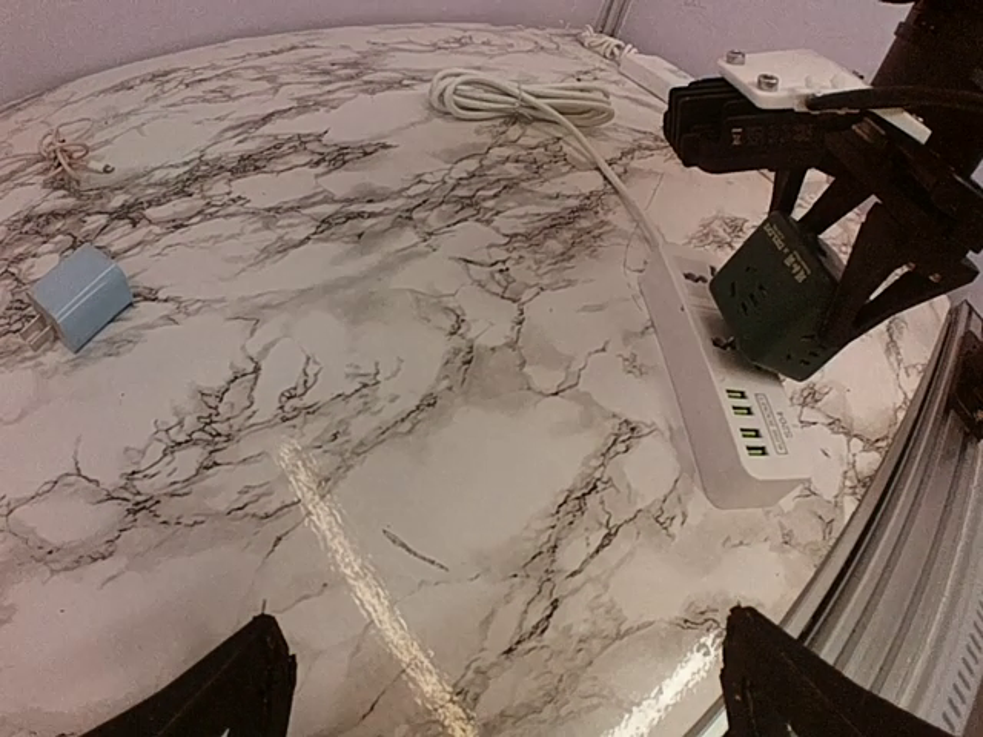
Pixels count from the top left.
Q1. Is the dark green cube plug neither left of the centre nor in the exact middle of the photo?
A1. yes

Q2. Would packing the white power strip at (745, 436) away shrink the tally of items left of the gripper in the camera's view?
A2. no

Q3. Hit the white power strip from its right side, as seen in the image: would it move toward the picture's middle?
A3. yes

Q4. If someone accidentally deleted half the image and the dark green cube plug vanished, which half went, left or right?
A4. right

